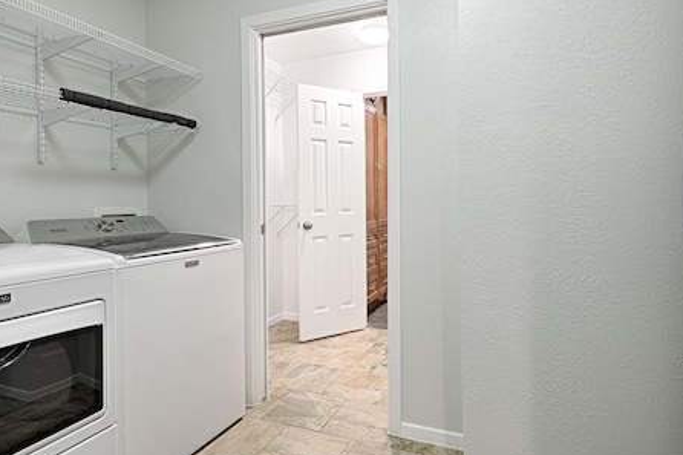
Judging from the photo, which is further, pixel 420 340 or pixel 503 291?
pixel 420 340

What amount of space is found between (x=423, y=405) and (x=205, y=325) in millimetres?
1092

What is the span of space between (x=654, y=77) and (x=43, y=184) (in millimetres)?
2555

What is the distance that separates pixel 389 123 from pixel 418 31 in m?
0.44

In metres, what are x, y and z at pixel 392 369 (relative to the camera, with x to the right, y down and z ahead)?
(0.26, 0.69, 2.09)

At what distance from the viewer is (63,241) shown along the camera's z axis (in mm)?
1931

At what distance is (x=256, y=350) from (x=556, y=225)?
1.79m

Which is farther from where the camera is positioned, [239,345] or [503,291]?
[239,345]

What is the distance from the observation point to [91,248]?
174 cm

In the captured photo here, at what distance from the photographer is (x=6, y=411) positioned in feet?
4.20

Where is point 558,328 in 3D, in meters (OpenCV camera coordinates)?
(0.65, 0.30, 1.25)

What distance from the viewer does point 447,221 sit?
1.93 metres

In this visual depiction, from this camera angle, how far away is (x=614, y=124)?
116 centimetres

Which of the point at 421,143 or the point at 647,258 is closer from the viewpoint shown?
the point at 647,258

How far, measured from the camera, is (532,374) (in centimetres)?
128

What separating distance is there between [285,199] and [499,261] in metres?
2.87

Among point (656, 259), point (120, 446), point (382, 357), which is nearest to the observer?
point (656, 259)

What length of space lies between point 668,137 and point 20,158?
2582mm

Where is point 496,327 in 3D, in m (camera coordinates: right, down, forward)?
(0.49, 0.31, 1.32)

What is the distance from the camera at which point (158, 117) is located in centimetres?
223

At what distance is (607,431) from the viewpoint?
120cm

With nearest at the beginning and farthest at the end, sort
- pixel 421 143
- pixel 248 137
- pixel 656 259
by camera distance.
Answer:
pixel 656 259 → pixel 421 143 → pixel 248 137

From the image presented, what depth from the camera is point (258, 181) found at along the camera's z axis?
2421 mm
